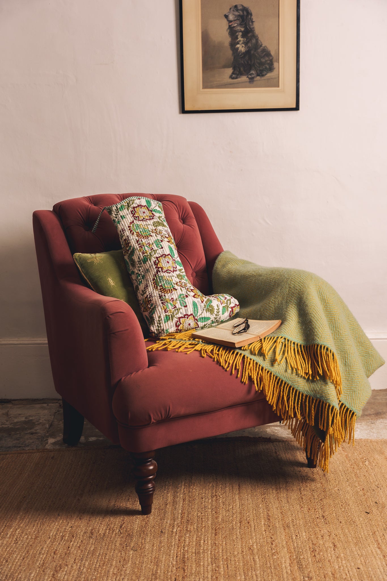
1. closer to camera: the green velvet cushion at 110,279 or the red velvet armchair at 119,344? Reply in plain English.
The green velvet cushion at 110,279 and the red velvet armchair at 119,344 differ in depth, and the closer of them is the red velvet armchair.
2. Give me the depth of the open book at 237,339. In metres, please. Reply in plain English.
From where the picture was taken, the open book at 237,339 is about 1.60 m away.
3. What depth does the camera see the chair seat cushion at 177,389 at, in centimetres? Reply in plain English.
From the viewpoint of this photo, the chair seat cushion at 177,389 is 147 cm away.
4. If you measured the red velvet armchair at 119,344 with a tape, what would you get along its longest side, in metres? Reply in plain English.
Measured along its longest side, the red velvet armchair at 119,344 is about 0.88 m.
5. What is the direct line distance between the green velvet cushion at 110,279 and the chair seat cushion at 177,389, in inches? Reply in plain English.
Going straight from the green velvet cushion at 110,279 to the chair seat cushion at 177,389 covers 19 in.
